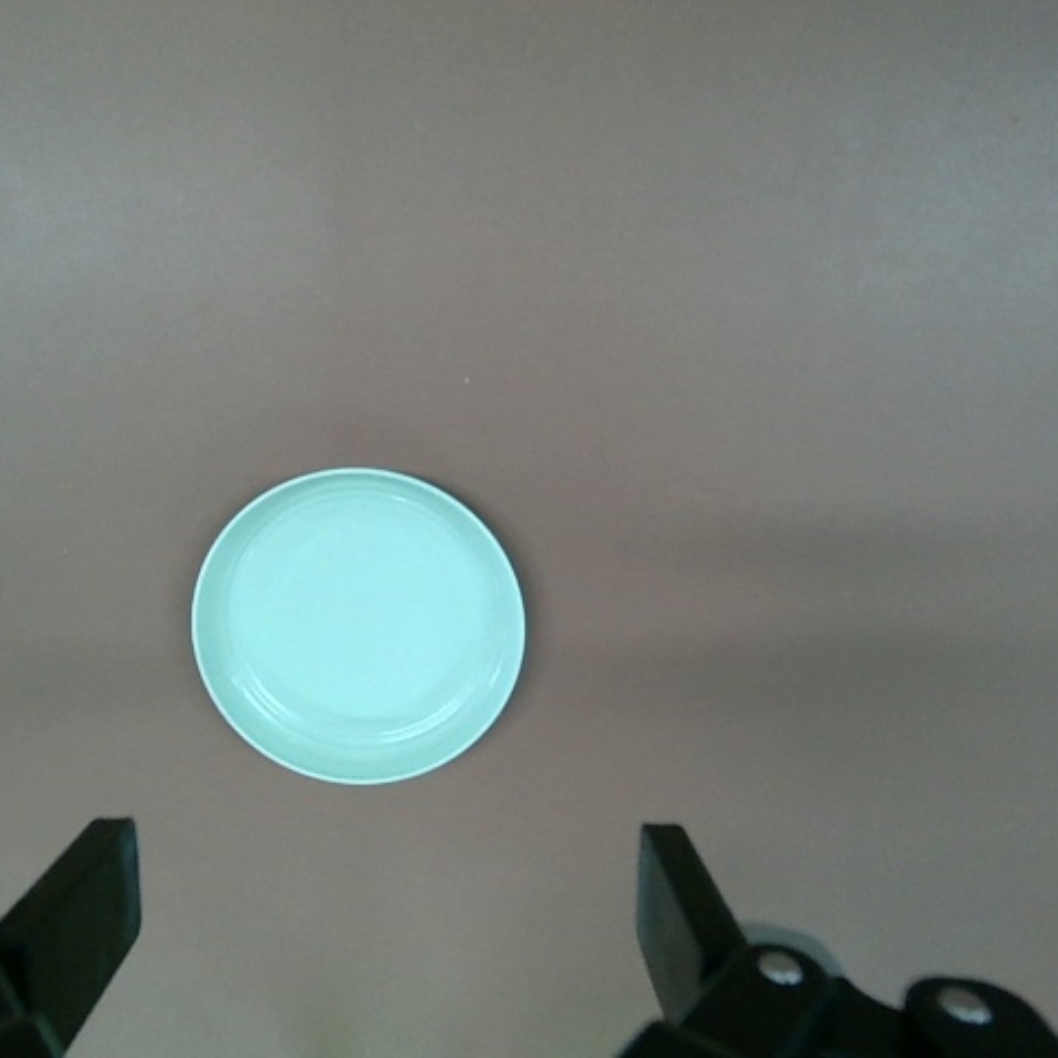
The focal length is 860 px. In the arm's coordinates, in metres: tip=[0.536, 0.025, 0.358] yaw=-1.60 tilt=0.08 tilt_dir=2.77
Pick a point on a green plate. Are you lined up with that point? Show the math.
Green plate: pixel (360, 627)
Going straight down, the gripper lands at: (444, 519)
Offset right in the picture ~ -0.054 m
Offset up in the picture ~ -0.069 m
Picture right, in the arm's axes = (cos(yaw), sin(yaw)) = (cos(-1.60), sin(-1.60)) = (-0.029, -1.000)
Picture up, in the arm's axes = (-sin(yaw), cos(yaw)) = (1.000, -0.029)
Move = offset right * picture right + offset up * picture up = -0.054 * (-0.029, -1.000) + (-0.069) * (1.000, -0.029) = (-0.067, 0.056) m
New position = tip + move = (0.536, 0.025) + (-0.067, 0.056) = (0.469, 0.081) m
Distance to move = sqrt((-0.067)**2 + 0.056**2) = 0.087 m
Lined up (within 0.02 m)? 0.087 >= 0.02, so no
